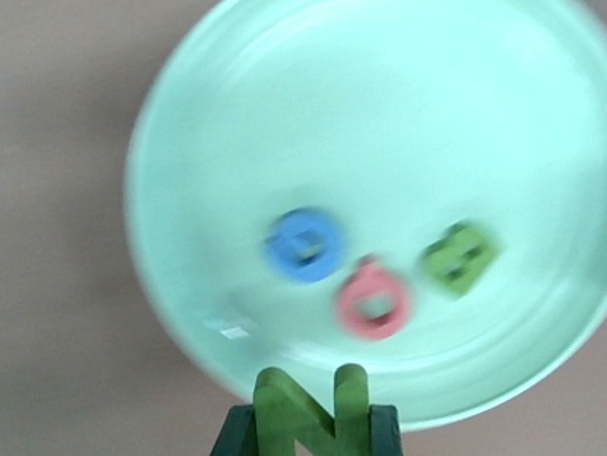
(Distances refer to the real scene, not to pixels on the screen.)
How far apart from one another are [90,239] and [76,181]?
2.6 centimetres

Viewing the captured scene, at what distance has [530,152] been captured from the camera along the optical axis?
23.3cm

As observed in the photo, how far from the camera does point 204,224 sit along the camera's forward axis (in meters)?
0.247

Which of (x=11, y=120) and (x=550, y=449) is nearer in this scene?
(x=11, y=120)

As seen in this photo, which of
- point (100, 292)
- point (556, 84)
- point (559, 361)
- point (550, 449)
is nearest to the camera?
point (556, 84)

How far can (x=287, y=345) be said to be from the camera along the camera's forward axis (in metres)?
0.264

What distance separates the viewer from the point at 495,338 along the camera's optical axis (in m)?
0.257

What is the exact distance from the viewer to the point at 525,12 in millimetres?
205

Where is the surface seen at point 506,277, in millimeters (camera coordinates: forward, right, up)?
(251, 89, -22)

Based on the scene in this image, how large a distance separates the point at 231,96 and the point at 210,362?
10.9 cm

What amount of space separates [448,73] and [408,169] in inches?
1.62

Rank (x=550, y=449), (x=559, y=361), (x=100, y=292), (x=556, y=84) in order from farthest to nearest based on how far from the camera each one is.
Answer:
(x=550, y=449) > (x=100, y=292) > (x=559, y=361) > (x=556, y=84)

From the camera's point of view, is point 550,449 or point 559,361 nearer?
point 559,361

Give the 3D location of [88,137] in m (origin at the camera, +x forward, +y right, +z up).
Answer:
(0.243, -0.086, 0.036)

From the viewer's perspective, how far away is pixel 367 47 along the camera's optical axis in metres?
0.222

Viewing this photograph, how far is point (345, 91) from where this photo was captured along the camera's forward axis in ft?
0.751

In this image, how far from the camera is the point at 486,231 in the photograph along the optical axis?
0.246 m

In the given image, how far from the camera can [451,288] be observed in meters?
0.252

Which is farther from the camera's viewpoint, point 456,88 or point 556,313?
point 556,313

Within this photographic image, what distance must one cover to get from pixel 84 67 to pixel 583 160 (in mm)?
201

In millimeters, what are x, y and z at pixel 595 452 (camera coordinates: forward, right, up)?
(290, 150, -115)

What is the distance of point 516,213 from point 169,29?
158mm

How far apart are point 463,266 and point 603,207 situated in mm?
62
